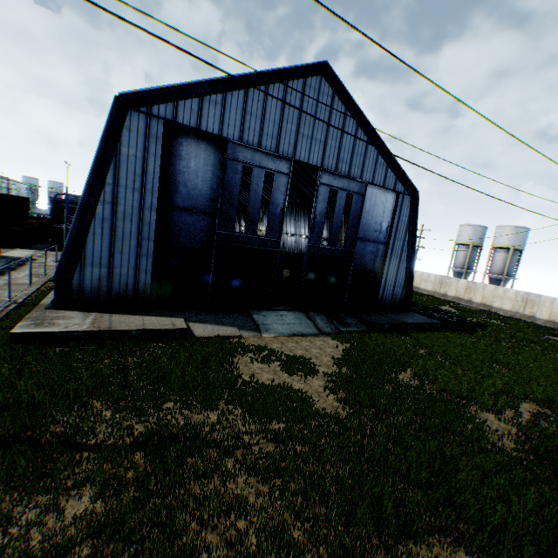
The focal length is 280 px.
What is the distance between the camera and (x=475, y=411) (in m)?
11.8

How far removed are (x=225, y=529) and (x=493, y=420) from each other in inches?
445

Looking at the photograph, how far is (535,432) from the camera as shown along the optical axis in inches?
404

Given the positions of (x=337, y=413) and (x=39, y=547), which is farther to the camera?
(x=337, y=413)

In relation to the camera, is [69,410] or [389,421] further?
[389,421]

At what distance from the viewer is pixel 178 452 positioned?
23.6 ft

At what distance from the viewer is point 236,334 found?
52.2 ft

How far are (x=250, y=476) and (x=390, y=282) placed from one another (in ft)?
73.1

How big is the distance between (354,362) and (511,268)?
42.8m

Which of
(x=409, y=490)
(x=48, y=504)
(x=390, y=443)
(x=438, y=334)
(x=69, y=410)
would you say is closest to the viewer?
(x=48, y=504)

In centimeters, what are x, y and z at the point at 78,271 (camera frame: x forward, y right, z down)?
(1465, -1055, -39)

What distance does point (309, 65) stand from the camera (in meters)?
17.8

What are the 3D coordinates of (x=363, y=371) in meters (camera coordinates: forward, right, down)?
(13.26, 4.00, 4.41)

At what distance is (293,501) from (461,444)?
661cm

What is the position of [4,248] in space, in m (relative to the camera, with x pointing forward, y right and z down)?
(30.89, -30.36, -3.33)

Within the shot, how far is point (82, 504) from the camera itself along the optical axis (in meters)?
5.76

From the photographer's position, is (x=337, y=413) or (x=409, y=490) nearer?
(x=409, y=490)

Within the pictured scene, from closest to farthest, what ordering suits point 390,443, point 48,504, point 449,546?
1. point 48,504
2. point 449,546
3. point 390,443

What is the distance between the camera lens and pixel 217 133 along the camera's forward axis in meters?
16.4

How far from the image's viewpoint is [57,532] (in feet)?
16.8

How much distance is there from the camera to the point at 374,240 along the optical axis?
23.8 m

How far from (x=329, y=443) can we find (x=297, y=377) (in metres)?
4.29

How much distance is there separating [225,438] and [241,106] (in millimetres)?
17288
